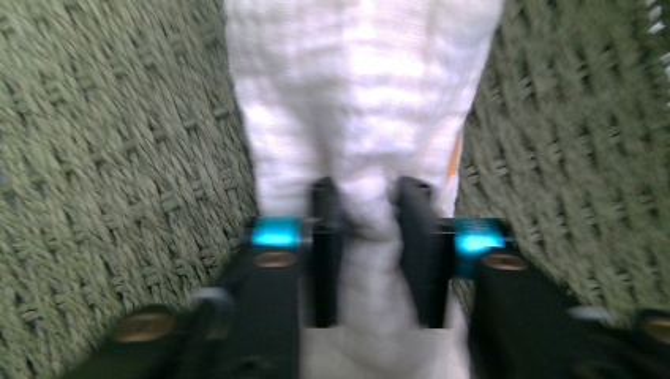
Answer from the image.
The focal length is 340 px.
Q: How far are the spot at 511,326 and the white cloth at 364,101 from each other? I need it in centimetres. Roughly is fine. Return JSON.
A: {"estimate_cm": 6}
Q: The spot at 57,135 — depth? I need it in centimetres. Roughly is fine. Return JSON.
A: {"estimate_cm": 11}
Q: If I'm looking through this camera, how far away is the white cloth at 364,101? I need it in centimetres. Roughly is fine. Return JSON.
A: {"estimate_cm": 9}
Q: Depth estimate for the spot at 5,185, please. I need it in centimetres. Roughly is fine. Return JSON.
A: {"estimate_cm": 11}
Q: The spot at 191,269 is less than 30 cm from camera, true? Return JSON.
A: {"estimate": true}
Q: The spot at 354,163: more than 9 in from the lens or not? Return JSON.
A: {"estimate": false}
